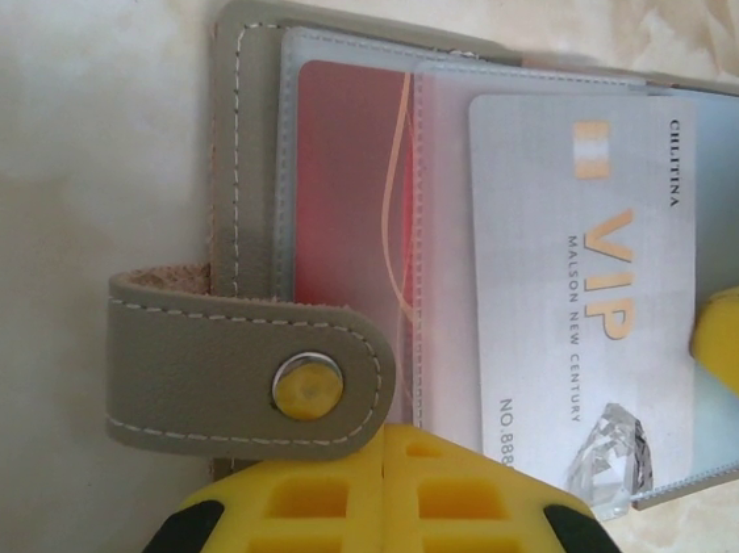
From the camera's view, which side of the red card at [349, 177] faces away from the white VIP card at [572, 309], right or left, so a sideways reach there won't hit the white VIP card at [572, 309]? -> Left.
After a horizontal flip of the picture, would the white VIP card at [572, 309] sit further to the left or right than the red card at [349, 177]? -> Left.
